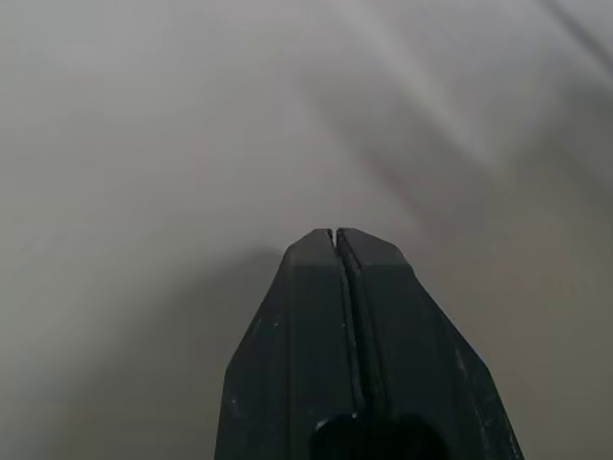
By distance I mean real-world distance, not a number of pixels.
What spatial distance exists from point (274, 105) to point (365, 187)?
0.029 metres

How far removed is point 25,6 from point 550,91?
0.164 m

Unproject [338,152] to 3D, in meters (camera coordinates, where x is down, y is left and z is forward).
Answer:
(-0.018, -0.007, 0.130)

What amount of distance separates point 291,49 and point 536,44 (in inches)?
4.39

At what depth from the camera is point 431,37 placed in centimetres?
17.7

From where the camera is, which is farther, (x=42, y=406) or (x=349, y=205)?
(x=349, y=205)

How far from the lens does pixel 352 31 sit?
0.161m

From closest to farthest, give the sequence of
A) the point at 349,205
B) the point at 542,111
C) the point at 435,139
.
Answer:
1. the point at 349,205
2. the point at 435,139
3. the point at 542,111

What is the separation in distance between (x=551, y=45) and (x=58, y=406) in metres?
0.210

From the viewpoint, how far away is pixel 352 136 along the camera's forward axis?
135mm

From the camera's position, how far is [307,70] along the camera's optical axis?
0.470 feet

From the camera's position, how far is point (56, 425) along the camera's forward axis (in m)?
0.077

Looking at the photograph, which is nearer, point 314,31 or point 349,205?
point 349,205

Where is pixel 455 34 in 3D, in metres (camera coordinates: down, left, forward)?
(-0.066, -0.050, 0.185)

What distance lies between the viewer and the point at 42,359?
3.19 inches

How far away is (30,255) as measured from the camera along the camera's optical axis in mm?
89

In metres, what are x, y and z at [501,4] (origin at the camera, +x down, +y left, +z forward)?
(-0.088, -0.076, 0.214)

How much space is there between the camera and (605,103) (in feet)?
0.665

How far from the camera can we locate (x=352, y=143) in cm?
13.4

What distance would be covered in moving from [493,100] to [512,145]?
1.8 cm

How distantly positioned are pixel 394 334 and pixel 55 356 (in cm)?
5.1

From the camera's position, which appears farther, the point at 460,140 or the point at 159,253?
the point at 460,140

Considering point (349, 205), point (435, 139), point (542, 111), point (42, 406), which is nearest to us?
point (42, 406)
